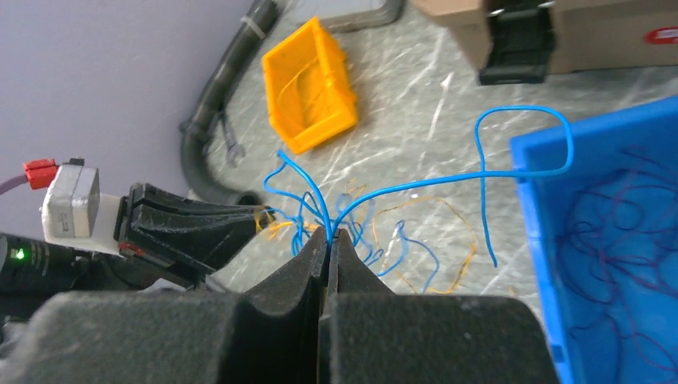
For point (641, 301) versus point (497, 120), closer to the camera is point (641, 301).
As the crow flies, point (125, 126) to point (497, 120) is sixty-seven centimetres.
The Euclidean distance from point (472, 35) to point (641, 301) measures twenty-nine centimetres.
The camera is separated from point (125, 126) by sixty-seven centimetres.
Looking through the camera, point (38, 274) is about twenty-seven centimetres away.
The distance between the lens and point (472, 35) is thirty-five centimetres.
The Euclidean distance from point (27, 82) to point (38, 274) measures forty-six centimetres.
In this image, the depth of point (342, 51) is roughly fifty-seven centimetres.
